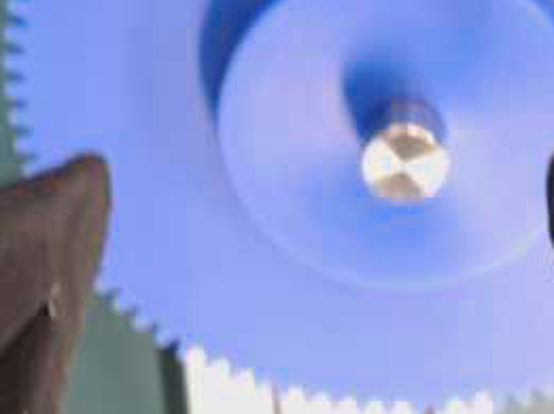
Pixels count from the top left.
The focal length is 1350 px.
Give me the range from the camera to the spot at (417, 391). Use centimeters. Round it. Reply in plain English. Close to 24 centimeters.
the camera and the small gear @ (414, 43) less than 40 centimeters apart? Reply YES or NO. YES
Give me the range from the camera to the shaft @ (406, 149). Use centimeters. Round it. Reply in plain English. The shaft @ (406, 149) sits about 19 centimeters away.
